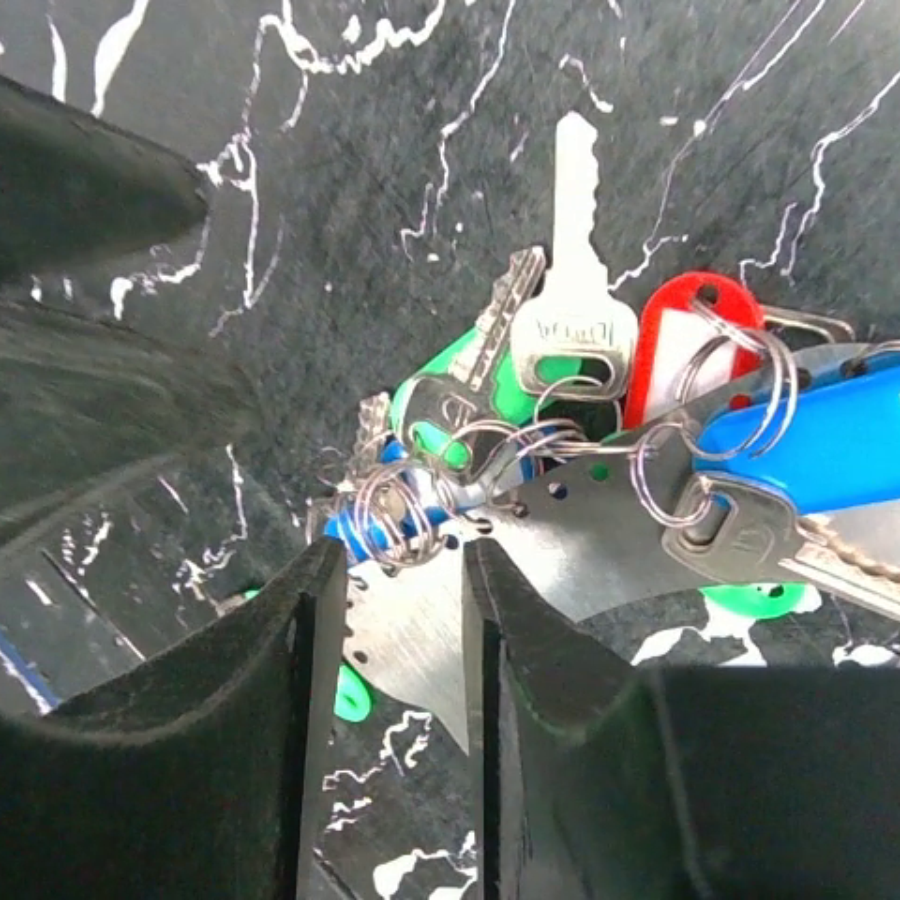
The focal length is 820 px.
Viewing this photo on a small screen that starts at the top and scrolls down, which of the keys at [844, 430] or the bare silver key at [574, 263] comes into view last?
Answer:
the keys
Moving the center of a region of interest from the bare silver key at [574, 263] over to the keys at [844, 430], is the horizontal move to the right or left?
Answer:
right
Sweeping upward from the bottom border of the picture, would the keys at [844, 430] be reached after the bare silver key at [574, 263]?
Answer:
no
If this image were rotated 180 degrees, which side of the gripper would the keys at [844, 430] be on, right or left?
Answer:
left
